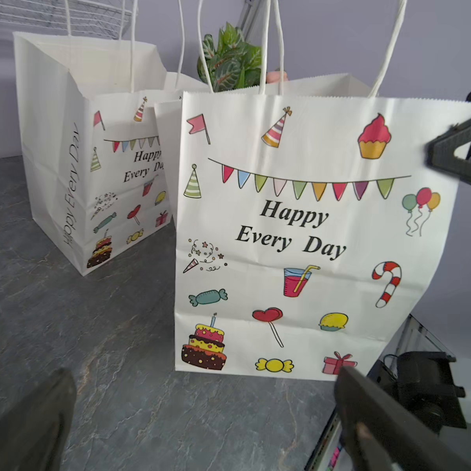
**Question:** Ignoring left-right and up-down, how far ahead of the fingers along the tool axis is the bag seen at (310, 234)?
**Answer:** 11 cm

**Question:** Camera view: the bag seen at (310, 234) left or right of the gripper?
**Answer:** right

